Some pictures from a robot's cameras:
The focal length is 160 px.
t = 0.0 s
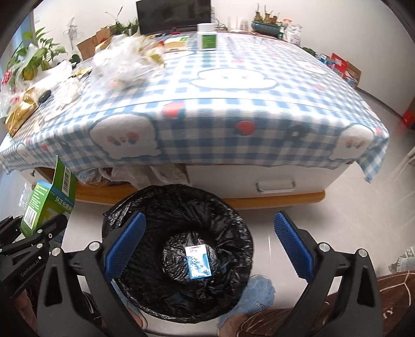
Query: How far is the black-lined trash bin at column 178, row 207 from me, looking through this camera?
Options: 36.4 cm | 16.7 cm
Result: 36.4 cm
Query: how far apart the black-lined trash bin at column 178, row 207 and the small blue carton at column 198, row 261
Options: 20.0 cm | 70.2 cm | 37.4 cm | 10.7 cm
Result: 20.0 cm
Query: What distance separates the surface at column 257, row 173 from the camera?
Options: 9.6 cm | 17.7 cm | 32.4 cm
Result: 32.4 cm
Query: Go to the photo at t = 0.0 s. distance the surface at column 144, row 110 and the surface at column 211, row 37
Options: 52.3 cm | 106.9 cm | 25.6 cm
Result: 25.6 cm
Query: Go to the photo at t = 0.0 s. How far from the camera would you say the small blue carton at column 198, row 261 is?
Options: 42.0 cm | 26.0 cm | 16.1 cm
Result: 42.0 cm
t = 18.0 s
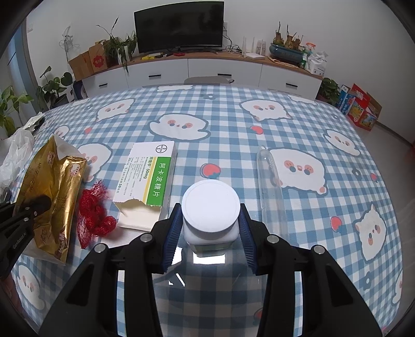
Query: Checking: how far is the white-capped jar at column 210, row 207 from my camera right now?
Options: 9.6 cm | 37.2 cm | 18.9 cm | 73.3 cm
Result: 9.6 cm
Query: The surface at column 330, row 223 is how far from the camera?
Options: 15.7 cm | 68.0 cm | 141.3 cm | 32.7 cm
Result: 15.7 cm
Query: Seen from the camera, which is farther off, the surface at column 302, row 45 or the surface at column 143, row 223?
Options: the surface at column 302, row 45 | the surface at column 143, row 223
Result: the surface at column 302, row 45
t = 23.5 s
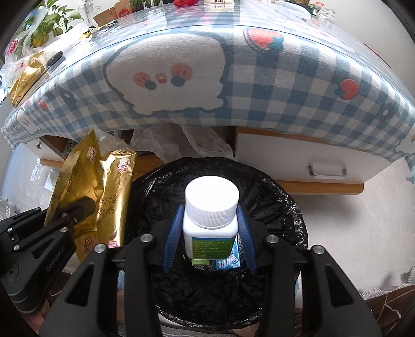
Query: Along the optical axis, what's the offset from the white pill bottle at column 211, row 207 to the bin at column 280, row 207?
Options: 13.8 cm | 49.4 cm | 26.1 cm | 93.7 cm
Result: 13.8 cm
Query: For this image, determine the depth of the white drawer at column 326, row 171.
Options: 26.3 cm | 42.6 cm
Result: 26.3 cm
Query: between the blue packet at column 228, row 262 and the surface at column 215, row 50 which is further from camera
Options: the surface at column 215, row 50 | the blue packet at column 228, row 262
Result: the blue packet at column 228, row 262
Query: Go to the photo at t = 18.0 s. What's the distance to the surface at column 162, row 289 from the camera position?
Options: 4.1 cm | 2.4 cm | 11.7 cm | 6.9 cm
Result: 11.7 cm
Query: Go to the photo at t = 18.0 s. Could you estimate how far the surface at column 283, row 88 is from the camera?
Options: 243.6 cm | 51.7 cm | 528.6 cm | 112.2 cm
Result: 112.2 cm
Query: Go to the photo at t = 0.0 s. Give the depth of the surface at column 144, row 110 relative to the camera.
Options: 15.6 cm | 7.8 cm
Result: 15.6 cm
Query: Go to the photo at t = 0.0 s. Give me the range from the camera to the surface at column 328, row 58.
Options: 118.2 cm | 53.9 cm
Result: 118.2 cm
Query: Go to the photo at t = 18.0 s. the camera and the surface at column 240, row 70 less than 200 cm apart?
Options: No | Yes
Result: Yes
